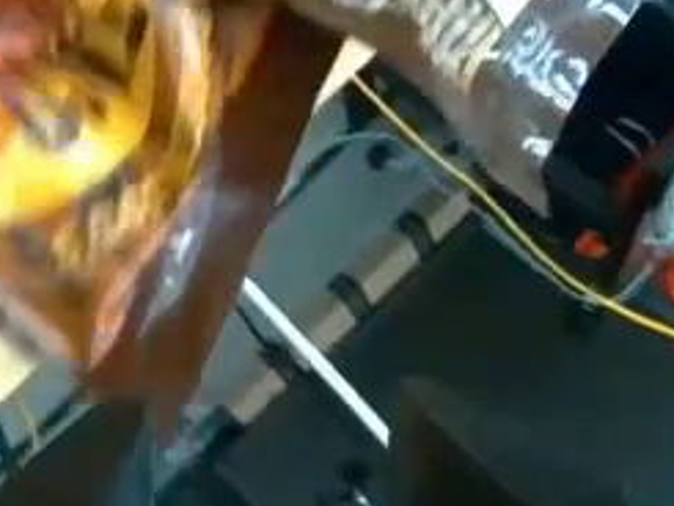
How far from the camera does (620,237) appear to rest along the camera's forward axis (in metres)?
1.426

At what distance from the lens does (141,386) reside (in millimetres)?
137

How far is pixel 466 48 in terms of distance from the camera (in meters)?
0.129

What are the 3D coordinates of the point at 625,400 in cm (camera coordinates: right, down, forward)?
(47.1, 24.7, 158.8)

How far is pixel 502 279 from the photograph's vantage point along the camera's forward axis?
1.731 metres

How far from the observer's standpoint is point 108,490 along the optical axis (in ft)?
0.257

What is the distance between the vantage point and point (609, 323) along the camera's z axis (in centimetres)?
166.2

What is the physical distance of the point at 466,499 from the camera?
8.6 cm

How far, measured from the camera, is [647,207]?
4.392ft

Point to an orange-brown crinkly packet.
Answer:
(31, 50)
